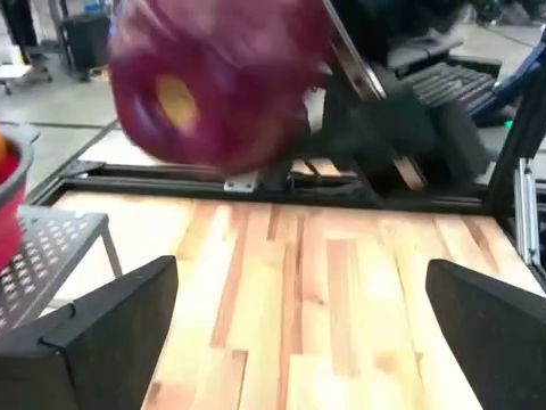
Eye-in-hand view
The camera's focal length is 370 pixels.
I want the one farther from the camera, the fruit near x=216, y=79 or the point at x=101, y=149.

The point at x=101, y=149 is further away.

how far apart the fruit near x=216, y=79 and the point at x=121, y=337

76 millimetres

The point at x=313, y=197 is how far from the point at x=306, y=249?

~117 millimetres

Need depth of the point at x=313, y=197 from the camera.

I'd say 608 millimetres.

